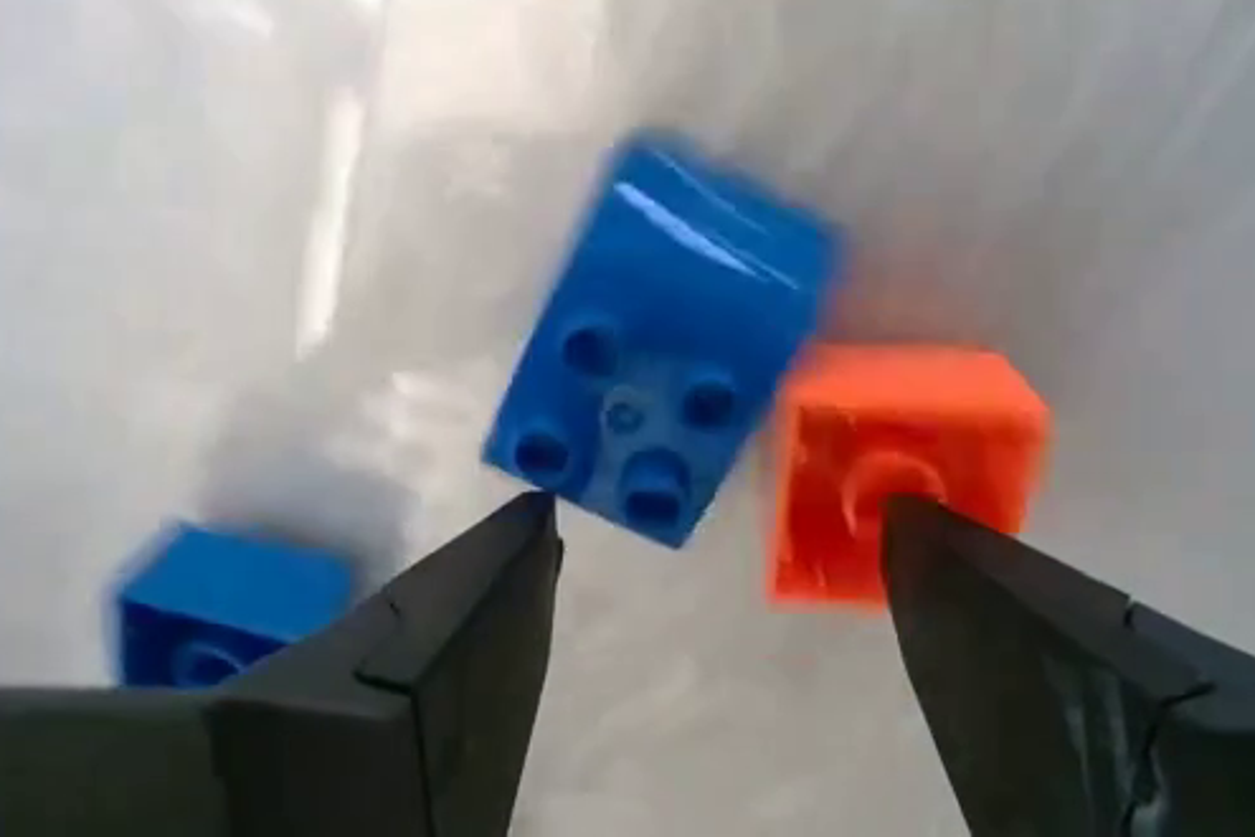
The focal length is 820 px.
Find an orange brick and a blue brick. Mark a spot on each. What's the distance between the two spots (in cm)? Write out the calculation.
Orange brick: pixel (908, 467), depth ≈ 10.1 cm
Blue brick: pixel (665, 341), depth ≈ 10.1 cm
Difference in the image plane ≈ 3.4 cm
Depth difference = 10.1 - 10.1 = 0.0 cm
Total distance = √(difference in the image plane² + depth difference²) = √(3.4² + 0.0²) = 3.4 cm
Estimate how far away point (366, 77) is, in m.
0.110
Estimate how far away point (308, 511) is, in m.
0.141
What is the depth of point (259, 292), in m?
0.125
